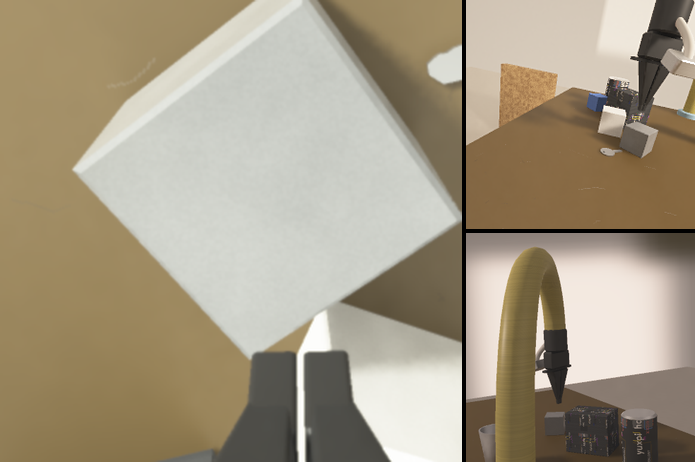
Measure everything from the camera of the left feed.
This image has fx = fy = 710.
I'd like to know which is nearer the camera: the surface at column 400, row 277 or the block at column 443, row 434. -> the block at column 443, row 434
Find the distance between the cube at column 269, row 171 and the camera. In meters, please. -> 0.123 meters
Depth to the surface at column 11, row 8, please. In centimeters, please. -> 16.4 centimeters
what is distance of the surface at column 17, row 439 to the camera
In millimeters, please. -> 216 millimeters
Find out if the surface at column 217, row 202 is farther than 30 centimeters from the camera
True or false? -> false
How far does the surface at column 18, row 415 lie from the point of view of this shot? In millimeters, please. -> 212 millimeters
